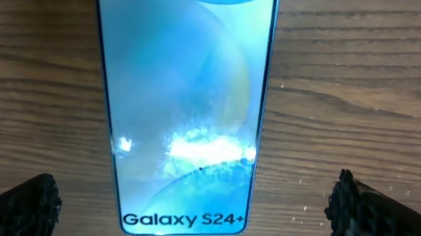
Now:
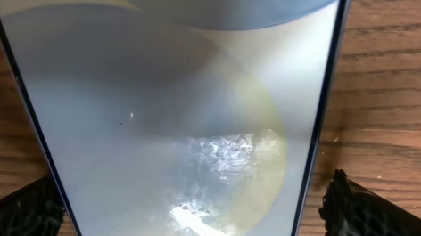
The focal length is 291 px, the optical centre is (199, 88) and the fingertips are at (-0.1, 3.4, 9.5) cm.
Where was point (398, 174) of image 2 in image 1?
[323, 116]
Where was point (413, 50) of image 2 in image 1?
[322, 28]
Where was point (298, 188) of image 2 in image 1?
[256, 122]
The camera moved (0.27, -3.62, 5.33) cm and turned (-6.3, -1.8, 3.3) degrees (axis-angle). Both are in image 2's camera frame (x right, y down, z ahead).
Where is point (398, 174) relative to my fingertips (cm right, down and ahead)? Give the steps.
Same point in image 1: (323, 116)
Lens distortion: small
With the camera's turn undone = (323, 116) rotated by (6.3, 1.8, -3.3) degrees = (334, 77)
Disparity in y = 77 - 174 = -97 px
Pixels from centre = 77 - 88 = -11 px
Depth = (focal length * move down - pixels from centre * move ahead) / disparity = (291 * (-3.62) - (-11) * 5.33) / (-97) = (-1053.42 - (-58.63)) / (-97) = -994.79 / (-97) = 10.3 cm
Right of the camera = (x - centre x) * depth / focal length = (398 - 199) * 10.3 / 291 = 7.0 cm
Down from the camera = (y - centre y) * depth / focal length = (174 - 88) * 10.3 / 291 = 3.0 cm
From the fingertips = (right, down, depth) - fingertips = (7.0, 3.0, 10.3) - (-0.1, 3.4, 9.5) = (7.1, -0.4, 0.8) cm
Between the fingers? no
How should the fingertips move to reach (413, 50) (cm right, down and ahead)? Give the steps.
Same point in image 1: (322, 28)
Lens distortion: small
With the camera's turn undone = (322, 28) rotated by (6.3, 1.8, -3.3) degrees = (332, -15)
Disparity in x = 332 - 413 = -81 px
Pixels from centre = 332 - 199 = 133 px
Depth = (focal length * move right - pixels from centre * move ahead) / disparity = (291 * 0.27 - 133 * 5.33) / (-81) = (78.57 - 708.89) / (-81) = -630.32 / (-81) = 7.8 cm
Right of the camera = (x - centre x) * depth / focal length = (413 - 199) * 7.8 / 291 = 5.7 cm
Down from the camera = (y - centre y) * depth / focal length = (50 - 88) * 7.8 / 291 = -1.0 cm
From the fingertips = (right, down, depth) - fingertips = (5.7, -1.0, 7.8) - (-0.1, 3.4, 9.5) = (5.8, -4.4, -1.7) cm
Between the fingers? no
